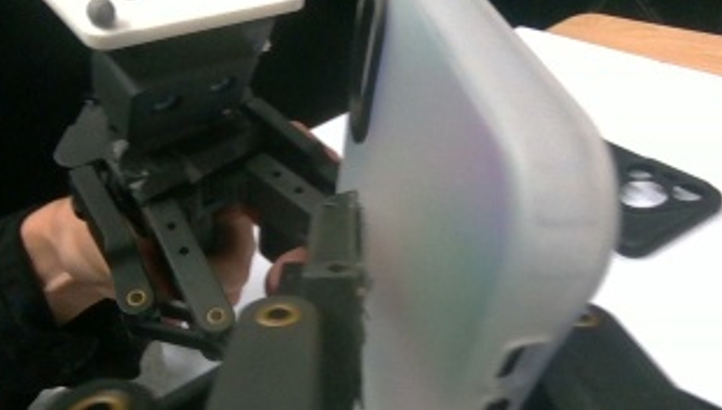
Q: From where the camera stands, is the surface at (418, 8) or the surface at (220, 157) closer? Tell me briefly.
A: Going with the surface at (418, 8).
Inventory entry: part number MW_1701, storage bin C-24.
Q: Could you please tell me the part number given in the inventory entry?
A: The part number is MW_1701.
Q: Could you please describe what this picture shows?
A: It shows a pale, iridescent phone case held up close among dark mechanical gripper parts, with a person's hand behind them and a black item lying on a white surface.
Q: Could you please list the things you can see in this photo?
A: I can see dark gripper linkages, a pale phone case, a black case-like item, a person's hand and a white surface.
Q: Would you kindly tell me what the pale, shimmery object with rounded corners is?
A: It looks like a phone case, possibly with a phone inside it.
